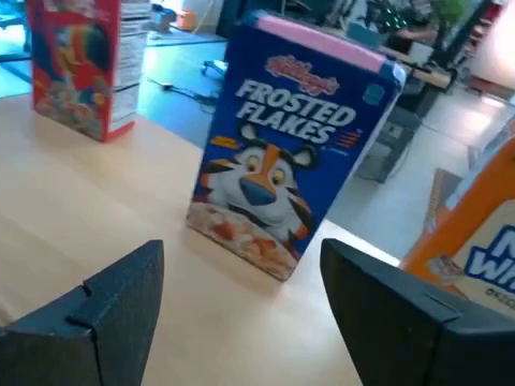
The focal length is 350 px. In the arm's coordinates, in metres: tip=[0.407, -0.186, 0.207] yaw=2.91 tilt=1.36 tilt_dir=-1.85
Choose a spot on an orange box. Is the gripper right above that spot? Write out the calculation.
Orange box: pixel (480, 253)
Going straight down, the gripper lands at: (201, 371)
Offset right in the picture ≈ 0.101 m
Offset up in the picture ≈ 0.025 m
Picture right, in the arm's axes = (cos(yaw), sin(yaw)) = (cos(2.91), sin(2.91)) = (-0.973, 0.230)
Picture up, in the arm's axes = (-sin(yaw), cos(yaw)) = (-0.230, -0.973)
Move = offset right * picture right + offset up * picture up = 0.101 * (-0.973, 0.230) + 0.025 * (-0.230, -0.973) = (-0.104, -0.001) m
New position = tip + move = (0.407, -0.186) + (-0.104, -0.001) = (0.303, -0.187) m
Length of the move = sqrt((-0.104)^2 + (-0.001)^2) = 0.104 m
Lined up (within 0.02 m)? 0.104 >= 0.02, so no
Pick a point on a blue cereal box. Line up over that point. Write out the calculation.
Blue cereal box: pixel (312, 87)
Going straight down, the gripper lands at: (201, 371)
Offset right in the picture ≈ 0.023 m
Offset up in the picture ≈ 0.067 m
Picture right, in the arm's axes = (cos(yaw), sin(yaw)) = (cos(2.91), sin(2.91)) = (-0.973, 0.230)
Picture up, in the arm's axes = (-sin(yaw), cos(yaw)) = (-0.230, -0.973)
Move = offset right * picture right + offset up * picture up = 0.023 * (-0.973, 0.230) + 0.067 * (-0.230, -0.973) = (-0.038, -0.060) m
New position = tip + move = (0.407, -0.186) + (-0.038, -0.060) = (0.369, -0.246) m
Length of the move = sqrt((-0.038)^2 + (-0.060)^2) = 0.071 m
Already lined up (within 0.02 m)? 0.071 >= 0.02, so no
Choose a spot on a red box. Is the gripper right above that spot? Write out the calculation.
Red box: pixel (86, 32)
Going straight down, the gripper lands at: (201, 371)
Offset right in the picture ≈ -0.103 m
Offset up in the picture ≈ 0.170 m
Picture right, in the arm's axes = (cos(yaw), sin(yaw)) = (cos(2.91), sin(2.91)) = (-0.973, 0.230)
Picture up, in the arm's axes = (-sin(yaw), cos(yaw)) = (-0.230, -0.973)
Move = offset right * picture right + offset up * picture up = -0.103 * (-0.973, 0.230) + 0.170 * (-0.230, -0.973) = (0.061, -0.189) m
New position = tip + move = (0.407, -0.186) + (0.061, -0.189) = (0.468, -0.375) m
Length of the move = sqrt(0.061^2 + (-0.189)^2) = 0.199 m
Lined up (within 0.02 m)? 0.199 >= 0.02, so no
